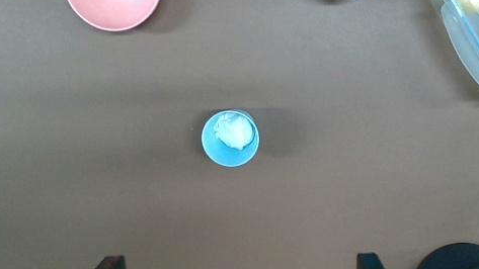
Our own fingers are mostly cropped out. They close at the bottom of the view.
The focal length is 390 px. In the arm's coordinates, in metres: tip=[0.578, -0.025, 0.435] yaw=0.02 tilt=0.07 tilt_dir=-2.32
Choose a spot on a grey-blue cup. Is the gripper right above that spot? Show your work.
Grey-blue cup: pixel (231, 139)
Spot straight below the gripper: (273, 107)
Error right in the image ≈ -0.064 m
Error up in the image ≈ -0.047 m
Image right, in the arm's axes = (cos(yaw), sin(yaw)) = (cos(0.02), sin(0.02)) = (1.000, 0.020)
Image up, in the arm's axes = (-sin(yaw), cos(yaw)) = (-0.020, 1.000)
Move = error right × image right + error up × image up = -0.064 × (1.000, 0.020) + (-0.047) × (-0.020, 1.000) = (-0.063, -0.048) m
Target = tip + move = (0.578, -0.025) + (-0.063, -0.048) = (0.515, -0.073) m
Length of the move = √((-0.063)² + (-0.048)²) = 0.079 m
Lined up (within 0.02 m)? 0.079 ≥ 0.02, so no
